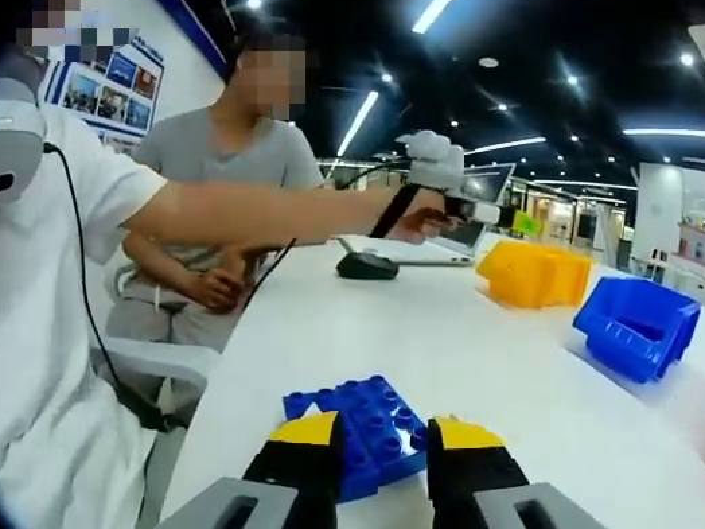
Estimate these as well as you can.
Question: Determine whether point [349, 373] is positioned at a distance of less than 40 centimetres from the camera.
Answer: yep

Question: How far back from point [411, 41] is point [359, 94] along the optical axis? [cm] Number only.
Answer: 160

Question: What's the range from the camera to point [300, 273]? [cm] Number only.
Answer: 47

Question: does the camera sit more than 200 centimetres from point [324, 255]
Answer: nope

Question: Distance of point [415, 307] from camera < 50 centimetres?
Answer: yep

Question: how far is point [468, 97] from point [359, 94] in real life
[cm] Number only.
Answer: 169

